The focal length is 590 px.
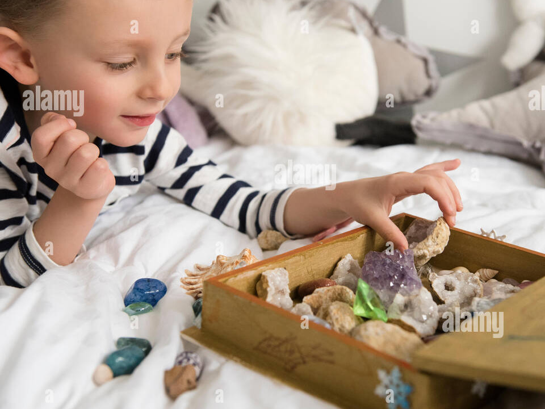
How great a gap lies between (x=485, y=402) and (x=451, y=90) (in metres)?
1.39

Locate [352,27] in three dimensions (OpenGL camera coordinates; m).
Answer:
(0.22, 0.48, -1.59)

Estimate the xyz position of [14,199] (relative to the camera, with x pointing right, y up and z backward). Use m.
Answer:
(-0.39, 0.01, -0.91)

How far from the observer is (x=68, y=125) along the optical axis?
712 millimetres

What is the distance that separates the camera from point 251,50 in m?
1.36

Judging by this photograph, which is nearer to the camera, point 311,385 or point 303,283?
point 311,385

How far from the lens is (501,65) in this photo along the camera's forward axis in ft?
5.55

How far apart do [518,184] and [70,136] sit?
2.96 feet

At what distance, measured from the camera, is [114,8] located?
0.72 metres

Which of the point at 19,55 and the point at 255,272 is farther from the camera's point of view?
the point at 19,55

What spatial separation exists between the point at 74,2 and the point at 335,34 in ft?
2.99

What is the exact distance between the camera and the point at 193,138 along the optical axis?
4.72 ft

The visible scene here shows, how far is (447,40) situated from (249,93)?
72 centimetres

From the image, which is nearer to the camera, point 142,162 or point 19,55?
point 19,55

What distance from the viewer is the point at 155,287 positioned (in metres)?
0.73

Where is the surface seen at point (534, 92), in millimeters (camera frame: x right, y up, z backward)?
(626, 267, -1384)

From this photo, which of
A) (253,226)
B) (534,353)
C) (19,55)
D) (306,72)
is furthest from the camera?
(306,72)

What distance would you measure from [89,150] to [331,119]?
85 cm

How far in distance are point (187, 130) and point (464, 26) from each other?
2.90 feet

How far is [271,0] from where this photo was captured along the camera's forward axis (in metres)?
1.45

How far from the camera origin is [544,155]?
127 centimetres

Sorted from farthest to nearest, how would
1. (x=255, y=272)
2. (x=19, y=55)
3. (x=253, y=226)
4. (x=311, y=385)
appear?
1. (x=253, y=226)
2. (x=19, y=55)
3. (x=255, y=272)
4. (x=311, y=385)

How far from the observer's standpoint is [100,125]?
809 mm
